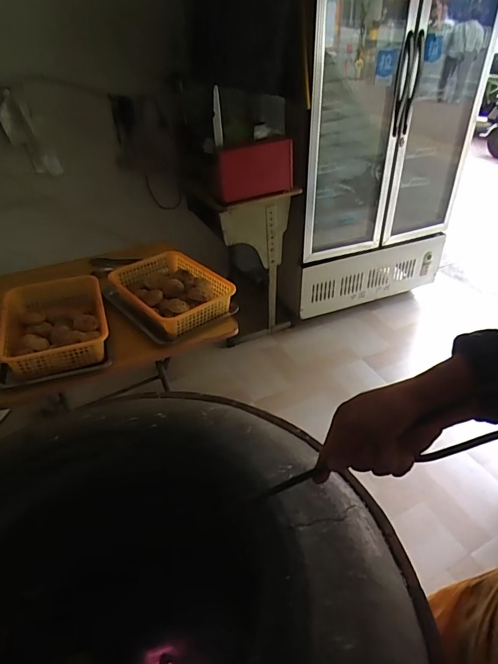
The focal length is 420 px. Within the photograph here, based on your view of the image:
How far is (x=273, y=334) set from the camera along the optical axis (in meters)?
2.551

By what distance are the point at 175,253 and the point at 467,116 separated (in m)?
1.921

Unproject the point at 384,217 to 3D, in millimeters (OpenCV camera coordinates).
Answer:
(737, -626, 2308)

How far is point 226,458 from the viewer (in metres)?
0.610

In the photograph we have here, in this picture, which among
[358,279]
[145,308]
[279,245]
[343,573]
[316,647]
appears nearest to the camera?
[316,647]

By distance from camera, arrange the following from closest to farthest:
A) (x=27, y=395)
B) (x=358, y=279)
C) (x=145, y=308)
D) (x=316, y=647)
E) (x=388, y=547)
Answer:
(x=316, y=647), (x=388, y=547), (x=27, y=395), (x=145, y=308), (x=358, y=279)

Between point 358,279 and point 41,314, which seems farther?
point 358,279

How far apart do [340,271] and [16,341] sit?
171.2cm

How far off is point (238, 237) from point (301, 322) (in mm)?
721

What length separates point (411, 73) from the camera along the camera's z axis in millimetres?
1874

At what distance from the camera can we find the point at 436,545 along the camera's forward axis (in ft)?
4.866

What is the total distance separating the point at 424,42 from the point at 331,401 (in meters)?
1.673

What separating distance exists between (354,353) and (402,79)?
136.4 centimetres

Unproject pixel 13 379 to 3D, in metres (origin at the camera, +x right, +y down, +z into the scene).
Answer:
(-0.622, 0.126, 1.125)

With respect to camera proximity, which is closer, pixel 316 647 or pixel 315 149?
pixel 316 647

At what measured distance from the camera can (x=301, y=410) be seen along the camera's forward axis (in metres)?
2.120

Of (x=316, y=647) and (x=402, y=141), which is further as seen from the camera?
(x=402, y=141)

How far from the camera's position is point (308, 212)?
2.159 m

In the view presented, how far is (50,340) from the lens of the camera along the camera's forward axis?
1.226 meters

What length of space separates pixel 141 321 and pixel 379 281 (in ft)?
5.709

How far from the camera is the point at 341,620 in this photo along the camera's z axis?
0.458 m

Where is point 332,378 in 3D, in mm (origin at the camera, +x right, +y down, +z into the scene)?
(452, 250, 2298)

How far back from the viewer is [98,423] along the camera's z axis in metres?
0.689
